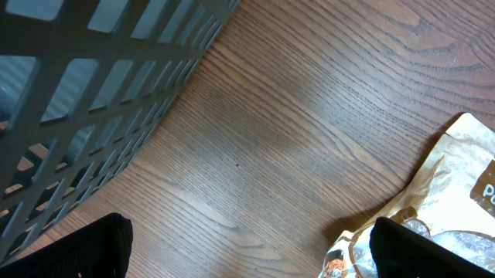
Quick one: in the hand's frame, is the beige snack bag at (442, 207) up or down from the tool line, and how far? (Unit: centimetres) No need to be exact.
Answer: 9 cm down.
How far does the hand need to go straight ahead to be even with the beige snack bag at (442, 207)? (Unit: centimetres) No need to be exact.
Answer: 11 cm.
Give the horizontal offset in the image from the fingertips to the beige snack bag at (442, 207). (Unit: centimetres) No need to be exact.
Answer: 18 cm right.
